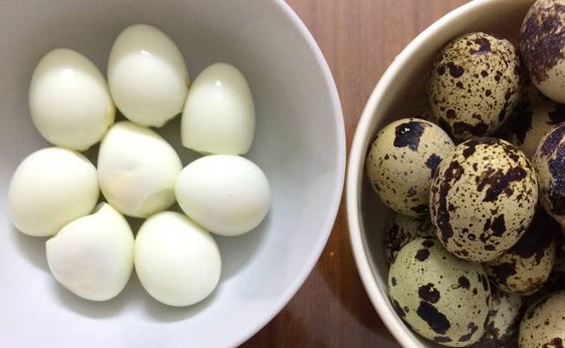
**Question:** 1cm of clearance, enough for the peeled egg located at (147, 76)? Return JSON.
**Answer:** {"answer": false}

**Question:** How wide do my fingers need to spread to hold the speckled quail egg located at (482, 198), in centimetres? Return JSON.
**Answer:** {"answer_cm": 2.8}

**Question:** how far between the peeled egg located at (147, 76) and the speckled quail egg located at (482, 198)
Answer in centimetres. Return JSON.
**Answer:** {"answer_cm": 10.2}

